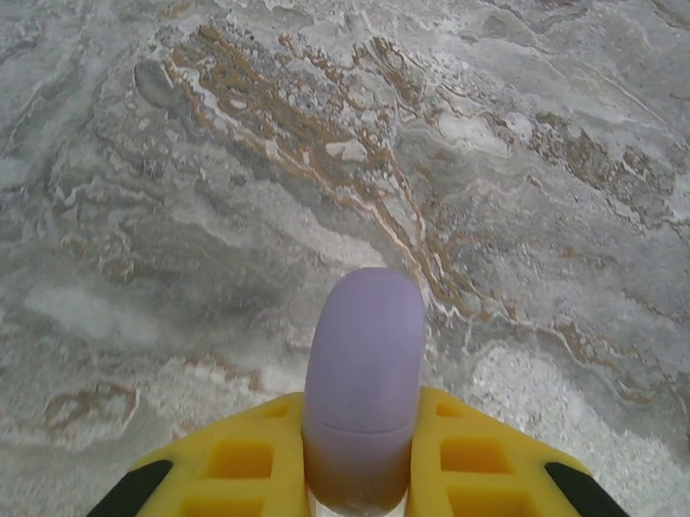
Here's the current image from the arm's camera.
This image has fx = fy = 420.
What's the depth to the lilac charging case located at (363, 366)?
7.0 centimetres
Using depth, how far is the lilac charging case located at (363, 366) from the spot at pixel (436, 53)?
15.7 centimetres
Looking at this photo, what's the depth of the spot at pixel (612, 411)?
20.8 centimetres
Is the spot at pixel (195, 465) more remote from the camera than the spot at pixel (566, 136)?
no
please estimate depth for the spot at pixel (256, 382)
13.4 centimetres
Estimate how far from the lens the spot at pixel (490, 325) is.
17.8 centimetres
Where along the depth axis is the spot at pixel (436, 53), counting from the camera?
18.0 centimetres
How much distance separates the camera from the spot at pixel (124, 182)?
12.3 centimetres
